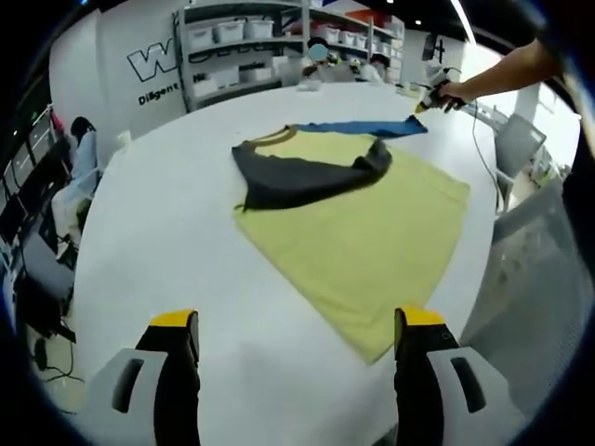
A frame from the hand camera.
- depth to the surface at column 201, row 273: 19 cm.
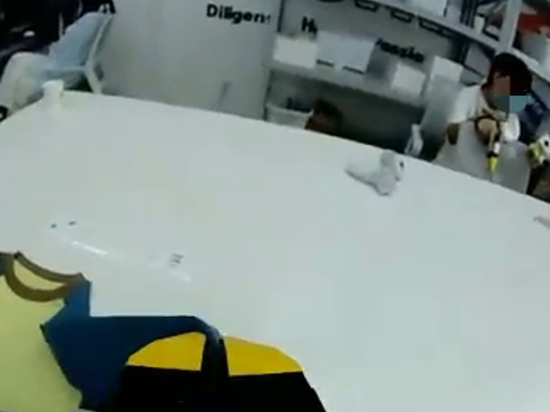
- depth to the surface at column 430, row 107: 174 cm.
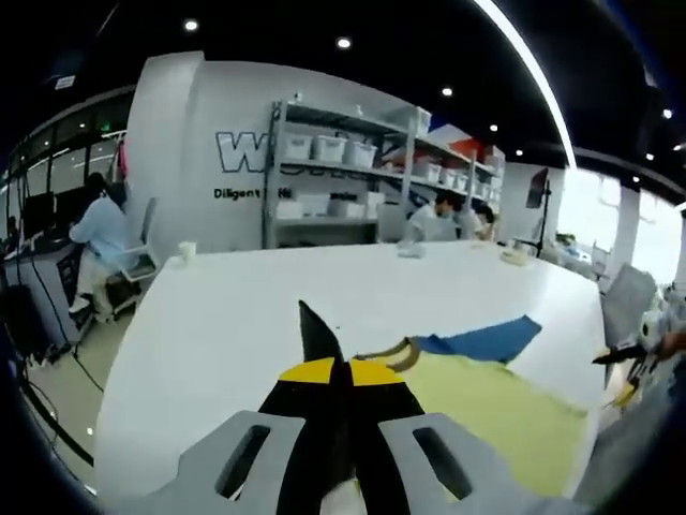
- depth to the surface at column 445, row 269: 91 cm.
